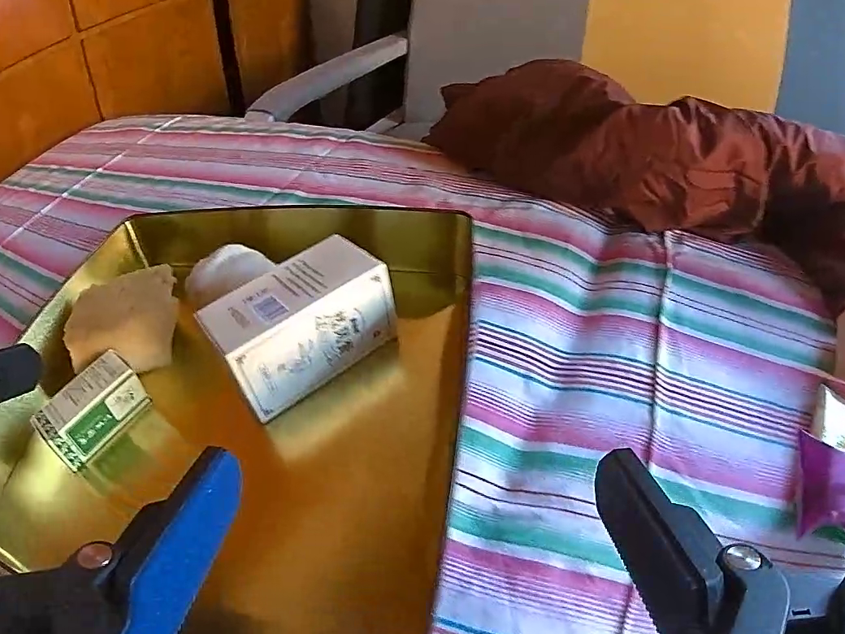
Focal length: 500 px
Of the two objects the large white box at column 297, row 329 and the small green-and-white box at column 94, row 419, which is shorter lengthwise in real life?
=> small green-and-white box
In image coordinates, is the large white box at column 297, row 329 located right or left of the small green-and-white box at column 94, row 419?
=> right
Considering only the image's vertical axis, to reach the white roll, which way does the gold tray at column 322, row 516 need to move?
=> up
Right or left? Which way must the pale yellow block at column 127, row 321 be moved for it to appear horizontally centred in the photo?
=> right
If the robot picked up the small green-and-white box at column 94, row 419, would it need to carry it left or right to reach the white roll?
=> right
